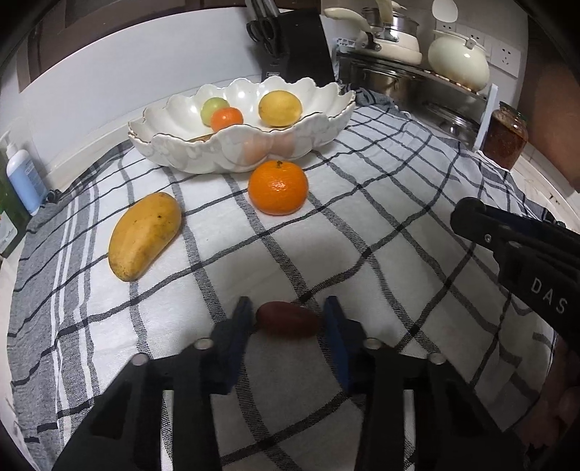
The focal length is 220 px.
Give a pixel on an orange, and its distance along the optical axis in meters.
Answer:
(278, 187), 0.157 meters

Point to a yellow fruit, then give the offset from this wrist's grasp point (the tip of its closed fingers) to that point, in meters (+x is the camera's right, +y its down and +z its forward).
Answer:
[280, 108], offset (-0.010, -0.215, 0.122)

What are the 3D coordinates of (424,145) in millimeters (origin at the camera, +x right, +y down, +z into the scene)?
(222, -164, 285)

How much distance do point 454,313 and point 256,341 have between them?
13.5cm

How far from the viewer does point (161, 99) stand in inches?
12.66

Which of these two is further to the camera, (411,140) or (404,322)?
(411,140)

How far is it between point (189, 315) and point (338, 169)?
0.649 feet

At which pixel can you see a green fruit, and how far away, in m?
(213, 109), 0.276 m

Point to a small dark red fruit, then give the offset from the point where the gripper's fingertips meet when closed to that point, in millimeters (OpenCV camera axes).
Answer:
(286, 319), offset (0, 3, -20)

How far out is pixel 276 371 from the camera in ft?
0.345

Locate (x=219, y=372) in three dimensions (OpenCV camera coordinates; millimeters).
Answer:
(-24, 45, 67)

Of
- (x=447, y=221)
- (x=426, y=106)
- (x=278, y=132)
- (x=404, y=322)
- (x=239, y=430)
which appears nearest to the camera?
(x=239, y=430)

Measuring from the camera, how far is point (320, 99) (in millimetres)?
282

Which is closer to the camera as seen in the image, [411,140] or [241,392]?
[241,392]

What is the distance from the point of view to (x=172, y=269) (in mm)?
146

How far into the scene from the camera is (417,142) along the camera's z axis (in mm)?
290

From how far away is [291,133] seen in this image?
0.520ft

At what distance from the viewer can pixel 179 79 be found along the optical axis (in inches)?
12.33

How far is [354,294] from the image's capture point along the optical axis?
134mm

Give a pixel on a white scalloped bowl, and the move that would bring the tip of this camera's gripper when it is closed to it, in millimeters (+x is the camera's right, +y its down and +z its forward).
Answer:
[202, 151], offset (-67, -110, 27)

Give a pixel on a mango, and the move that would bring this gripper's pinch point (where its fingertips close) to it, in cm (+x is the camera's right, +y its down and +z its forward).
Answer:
[144, 238], offset (-9.9, -4.0, 0.2)

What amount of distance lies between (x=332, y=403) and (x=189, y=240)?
0.150 metres
